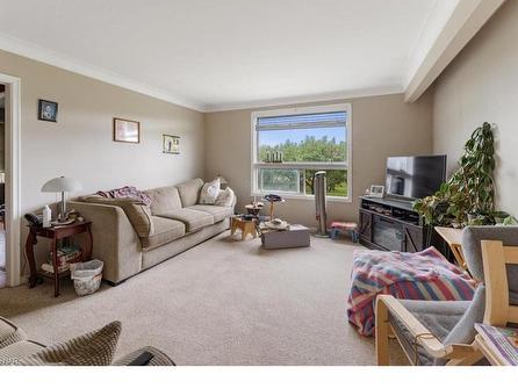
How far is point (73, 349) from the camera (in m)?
0.62
